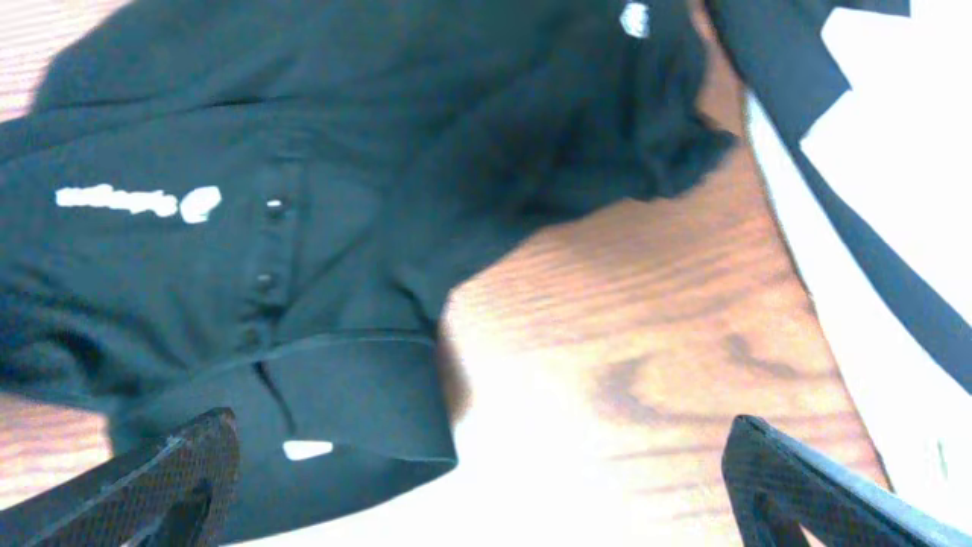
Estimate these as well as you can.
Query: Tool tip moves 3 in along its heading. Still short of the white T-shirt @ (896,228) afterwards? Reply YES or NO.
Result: YES
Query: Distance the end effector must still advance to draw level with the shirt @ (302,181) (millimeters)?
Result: approx. 227 mm
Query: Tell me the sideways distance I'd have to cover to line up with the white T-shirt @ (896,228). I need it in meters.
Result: right 0.214 m
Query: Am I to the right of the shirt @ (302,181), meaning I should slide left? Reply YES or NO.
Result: YES
